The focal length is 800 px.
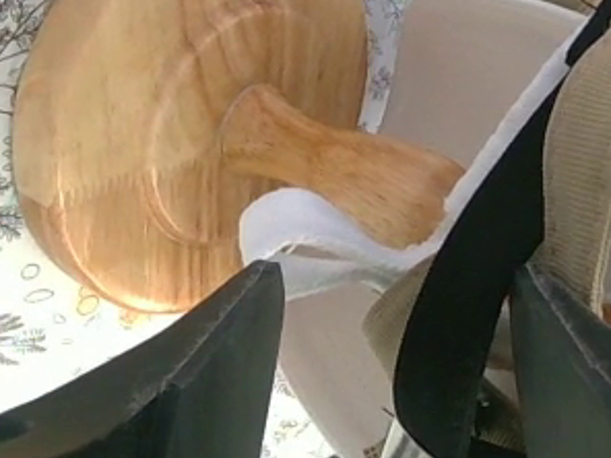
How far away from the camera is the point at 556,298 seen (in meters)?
0.118

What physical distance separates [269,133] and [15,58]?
8.2 centimetres

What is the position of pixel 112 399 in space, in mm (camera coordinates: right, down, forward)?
(-20, 17, 87)

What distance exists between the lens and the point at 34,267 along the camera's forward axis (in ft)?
0.930

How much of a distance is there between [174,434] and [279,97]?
0.218m

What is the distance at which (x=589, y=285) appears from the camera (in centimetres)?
13.5

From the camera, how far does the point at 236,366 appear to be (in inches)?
4.43

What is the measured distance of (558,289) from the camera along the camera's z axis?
0.391 ft

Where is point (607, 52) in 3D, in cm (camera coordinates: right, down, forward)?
(5.3, -3.1, 13.3)

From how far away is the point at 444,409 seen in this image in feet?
0.510

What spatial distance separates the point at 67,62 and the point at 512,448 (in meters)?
0.163

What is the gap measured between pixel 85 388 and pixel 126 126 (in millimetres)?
175

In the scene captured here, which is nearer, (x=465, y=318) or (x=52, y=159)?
(x=465, y=318)

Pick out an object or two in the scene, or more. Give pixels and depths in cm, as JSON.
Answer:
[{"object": "black strap", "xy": [488, 263], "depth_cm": 14.5}, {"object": "wooden stand", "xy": [182, 128], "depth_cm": 27.2}]

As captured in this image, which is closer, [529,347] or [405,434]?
[529,347]

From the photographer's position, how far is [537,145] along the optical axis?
0.458 ft

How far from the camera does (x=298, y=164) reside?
272 mm

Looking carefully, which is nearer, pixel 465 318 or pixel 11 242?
pixel 465 318
